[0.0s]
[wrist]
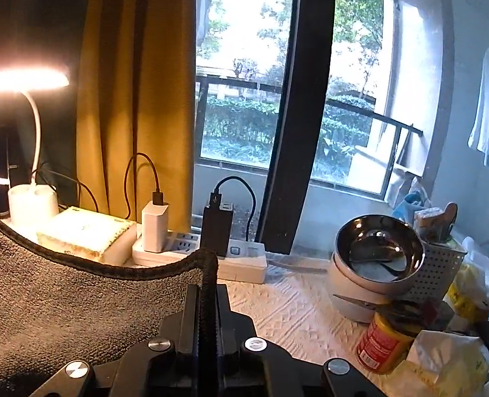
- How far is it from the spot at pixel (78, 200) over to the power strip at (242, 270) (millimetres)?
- Roughly 317 millimeters.
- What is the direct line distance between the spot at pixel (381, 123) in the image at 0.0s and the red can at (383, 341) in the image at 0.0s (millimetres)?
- 2166 millimeters
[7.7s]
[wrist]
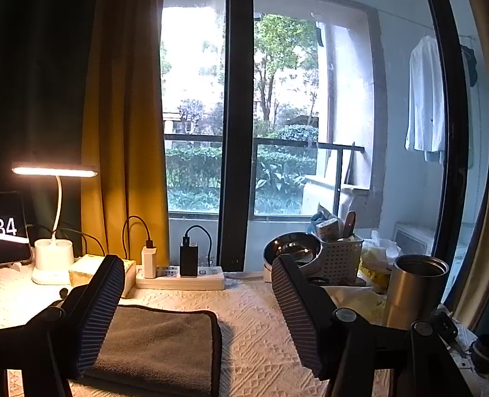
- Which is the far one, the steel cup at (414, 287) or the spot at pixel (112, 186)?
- The more distant is the spot at pixel (112, 186).
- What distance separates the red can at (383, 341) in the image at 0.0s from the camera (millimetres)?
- Around 212 millimeters.
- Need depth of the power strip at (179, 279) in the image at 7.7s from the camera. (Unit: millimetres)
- 556 millimeters from the camera.
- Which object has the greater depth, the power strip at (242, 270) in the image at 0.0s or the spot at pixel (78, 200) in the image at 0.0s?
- Farther: the spot at pixel (78, 200) in the image at 0.0s
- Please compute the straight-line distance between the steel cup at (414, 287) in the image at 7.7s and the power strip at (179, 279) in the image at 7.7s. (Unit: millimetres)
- Estimated: 435 millimeters.
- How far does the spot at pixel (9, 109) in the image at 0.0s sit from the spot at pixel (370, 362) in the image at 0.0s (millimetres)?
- 670 millimeters
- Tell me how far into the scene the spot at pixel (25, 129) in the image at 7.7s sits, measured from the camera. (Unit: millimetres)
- That's 523 millimeters.
